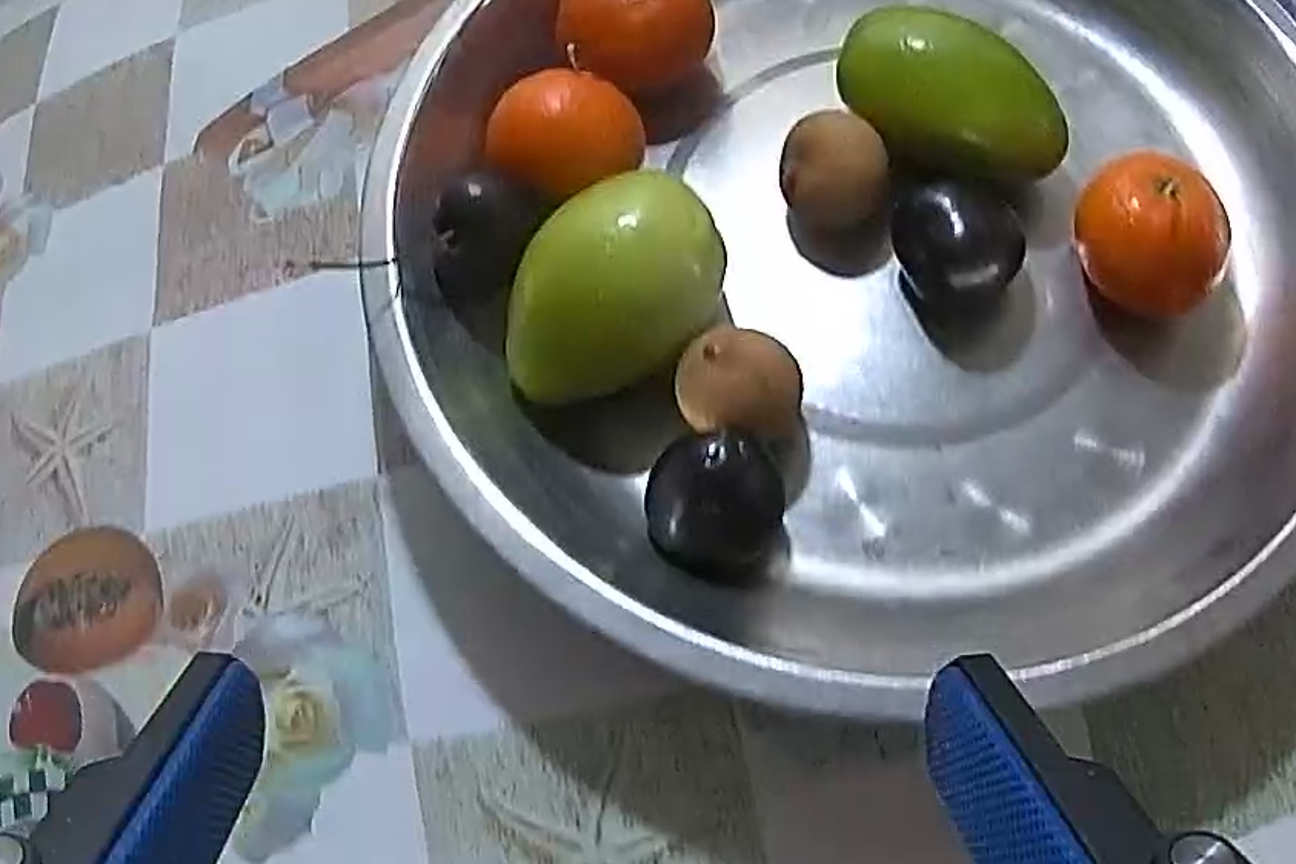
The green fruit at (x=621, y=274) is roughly 5 centimeters across.
